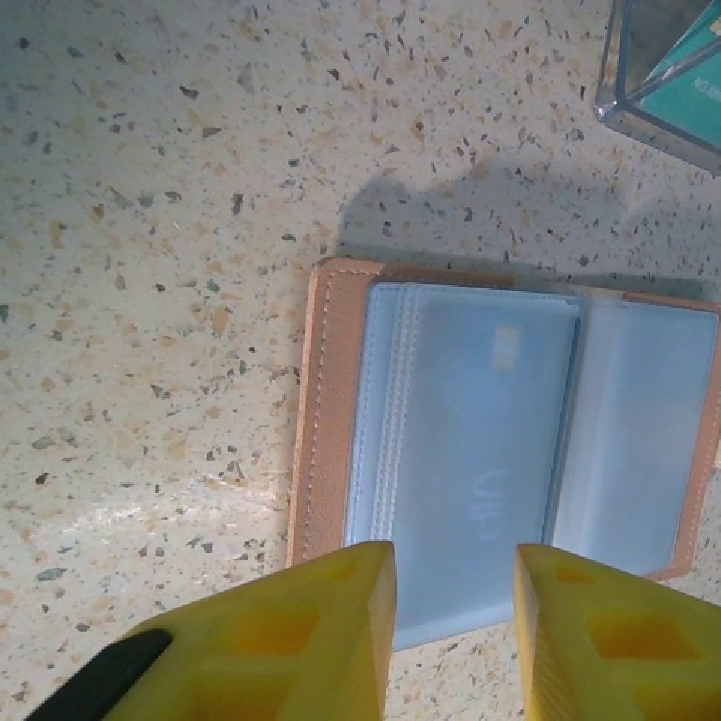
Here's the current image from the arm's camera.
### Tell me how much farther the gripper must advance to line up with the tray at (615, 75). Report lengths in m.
0.119

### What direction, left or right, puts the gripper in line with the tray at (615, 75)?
right

